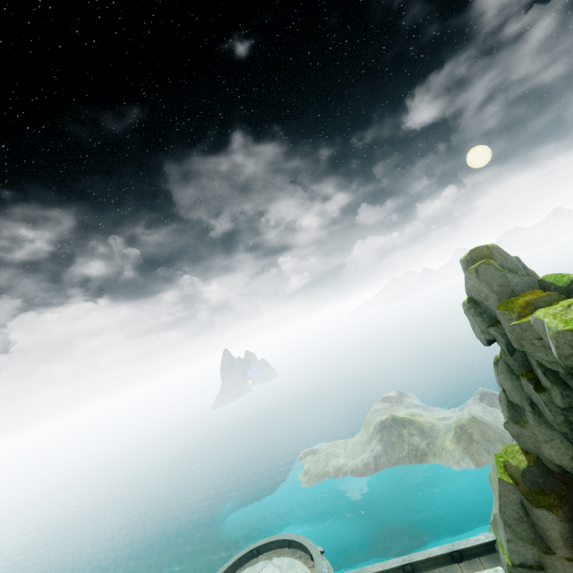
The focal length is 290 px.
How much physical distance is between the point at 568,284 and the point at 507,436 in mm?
46196

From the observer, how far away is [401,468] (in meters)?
52.7

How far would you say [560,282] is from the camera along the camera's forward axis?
1514 cm

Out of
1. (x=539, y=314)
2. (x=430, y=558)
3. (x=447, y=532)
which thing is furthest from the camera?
(x=447, y=532)

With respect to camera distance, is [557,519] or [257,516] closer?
[557,519]

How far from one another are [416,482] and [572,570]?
37613 mm

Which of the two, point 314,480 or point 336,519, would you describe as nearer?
point 336,519

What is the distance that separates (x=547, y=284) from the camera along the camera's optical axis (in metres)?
15.8

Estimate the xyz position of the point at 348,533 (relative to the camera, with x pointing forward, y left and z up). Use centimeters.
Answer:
(4572, -993, -3936)

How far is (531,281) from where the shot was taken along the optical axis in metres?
17.2

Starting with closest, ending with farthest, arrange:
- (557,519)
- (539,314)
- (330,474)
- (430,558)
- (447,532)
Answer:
(539,314) → (557,519) → (430,558) → (447,532) → (330,474)

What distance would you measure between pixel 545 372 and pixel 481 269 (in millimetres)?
6344

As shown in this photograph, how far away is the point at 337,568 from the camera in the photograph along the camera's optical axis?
138ft

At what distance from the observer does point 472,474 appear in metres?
44.2

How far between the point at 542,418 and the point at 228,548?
66595 mm

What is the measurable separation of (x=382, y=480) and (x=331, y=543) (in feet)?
44.9

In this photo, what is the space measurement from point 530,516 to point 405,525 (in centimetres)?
3499

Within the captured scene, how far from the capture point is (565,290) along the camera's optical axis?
48.7 feet

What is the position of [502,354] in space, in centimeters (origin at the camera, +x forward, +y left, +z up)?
(1811, -1367, -427)

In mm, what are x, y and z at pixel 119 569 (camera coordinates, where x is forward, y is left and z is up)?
(72062, 41999, -71274)

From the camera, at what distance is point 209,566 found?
55906mm

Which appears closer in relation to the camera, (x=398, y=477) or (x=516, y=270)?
(x=516, y=270)

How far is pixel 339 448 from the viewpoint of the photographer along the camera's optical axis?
65875mm
